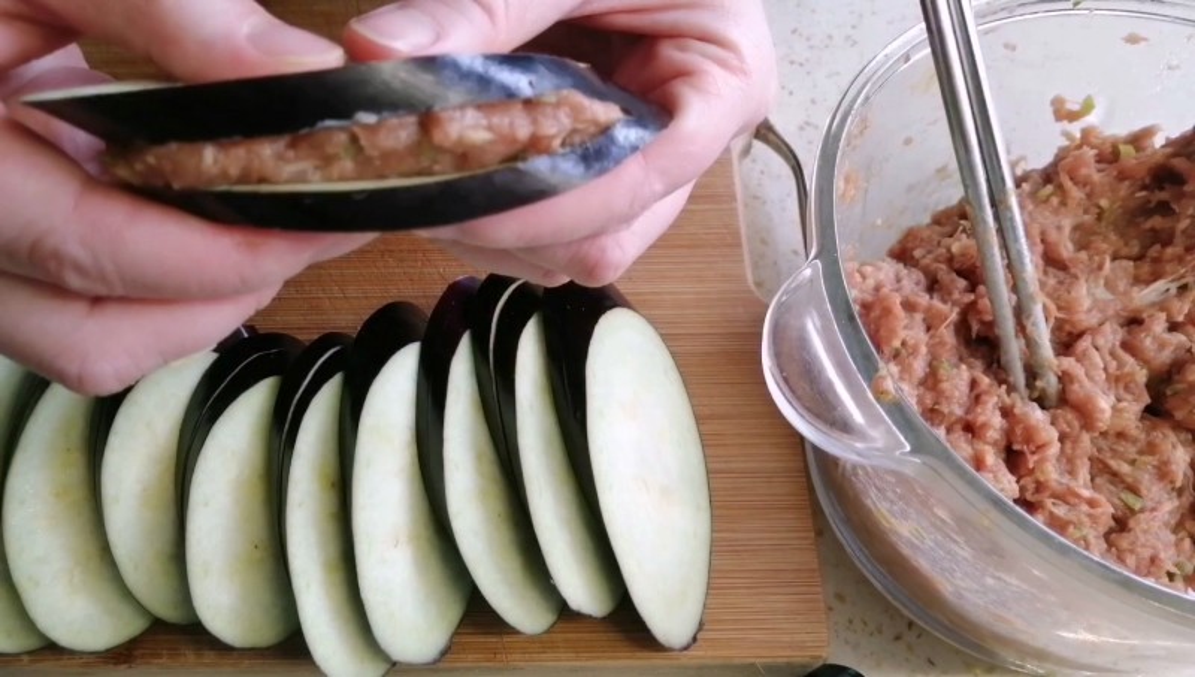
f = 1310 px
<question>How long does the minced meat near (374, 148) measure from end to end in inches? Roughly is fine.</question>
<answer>roughly 4 inches</answer>
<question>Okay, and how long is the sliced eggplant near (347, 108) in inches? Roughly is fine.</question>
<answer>roughly 4 inches</answer>
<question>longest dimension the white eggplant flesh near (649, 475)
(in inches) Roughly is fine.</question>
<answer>roughly 4 inches</answer>
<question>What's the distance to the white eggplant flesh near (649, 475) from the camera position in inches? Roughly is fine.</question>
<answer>roughly 15 inches</answer>
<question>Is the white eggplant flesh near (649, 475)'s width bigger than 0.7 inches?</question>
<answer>yes</answer>
